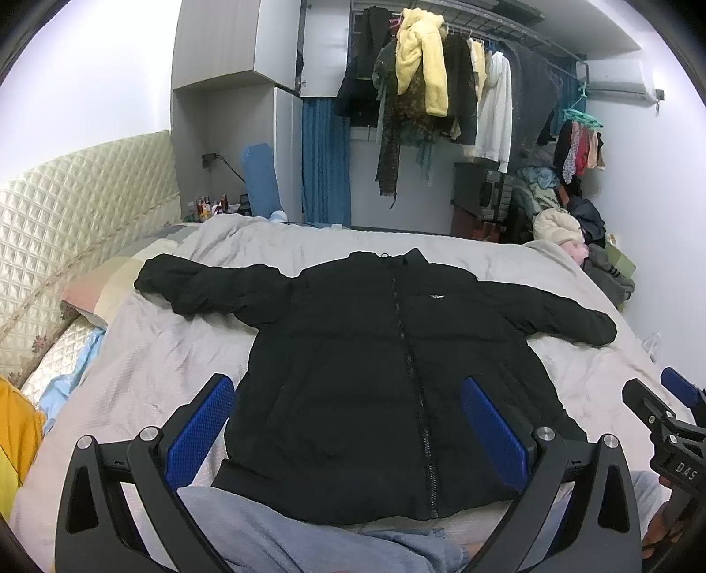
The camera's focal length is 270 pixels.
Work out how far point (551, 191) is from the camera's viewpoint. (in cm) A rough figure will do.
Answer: Roughly 159 centimetres from the viewpoint.
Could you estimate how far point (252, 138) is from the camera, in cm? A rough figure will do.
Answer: Estimated at 135 centimetres.
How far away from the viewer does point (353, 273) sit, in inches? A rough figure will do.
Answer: Around 28 inches.
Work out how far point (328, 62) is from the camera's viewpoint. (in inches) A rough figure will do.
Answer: The camera is 62 inches from point (328, 62).
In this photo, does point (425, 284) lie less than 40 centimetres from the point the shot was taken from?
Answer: No.
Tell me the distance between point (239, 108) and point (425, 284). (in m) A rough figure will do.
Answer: Roughly 1.48 metres in a straight line.
